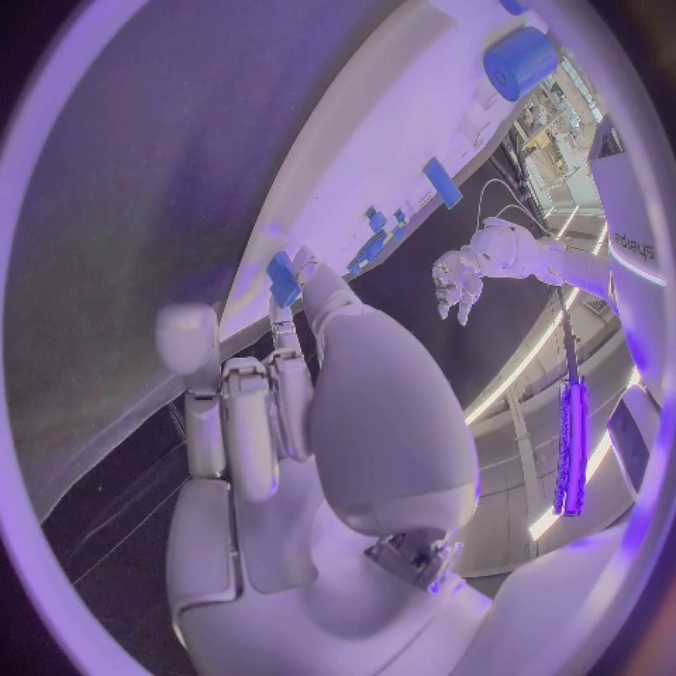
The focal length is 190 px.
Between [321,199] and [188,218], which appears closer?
[188,218]

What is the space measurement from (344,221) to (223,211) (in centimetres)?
7.8

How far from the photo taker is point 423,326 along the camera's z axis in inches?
44.23

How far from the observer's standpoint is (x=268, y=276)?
13.6 cm

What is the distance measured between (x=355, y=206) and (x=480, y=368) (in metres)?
1.454

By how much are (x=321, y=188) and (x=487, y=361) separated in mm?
1509

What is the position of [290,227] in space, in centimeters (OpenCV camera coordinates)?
(-1.9, -4.2, 8.2)

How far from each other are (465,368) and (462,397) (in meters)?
0.182

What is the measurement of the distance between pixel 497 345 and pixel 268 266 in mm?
1530

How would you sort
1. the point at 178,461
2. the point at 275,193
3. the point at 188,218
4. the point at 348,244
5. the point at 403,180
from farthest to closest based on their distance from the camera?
the point at 178,461
the point at 348,244
the point at 403,180
the point at 275,193
the point at 188,218

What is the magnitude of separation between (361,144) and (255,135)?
41 mm

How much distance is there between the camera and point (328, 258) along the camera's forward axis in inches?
7.92

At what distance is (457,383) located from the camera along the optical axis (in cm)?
115.0

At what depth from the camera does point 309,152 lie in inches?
2.48

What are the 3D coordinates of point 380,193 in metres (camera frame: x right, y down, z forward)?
(0.035, -0.083, 0.119)

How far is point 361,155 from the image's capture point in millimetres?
67

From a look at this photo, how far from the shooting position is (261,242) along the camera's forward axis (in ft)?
0.311

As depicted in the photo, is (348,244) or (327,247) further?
(348,244)

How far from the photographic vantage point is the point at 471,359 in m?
1.106

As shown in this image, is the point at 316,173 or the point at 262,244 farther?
the point at 262,244

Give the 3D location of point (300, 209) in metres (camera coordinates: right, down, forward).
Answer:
(-0.014, -0.046, 0.077)

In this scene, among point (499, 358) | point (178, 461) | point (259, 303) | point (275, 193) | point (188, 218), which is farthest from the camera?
point (499, 358)

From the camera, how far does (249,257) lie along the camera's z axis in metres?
0.099
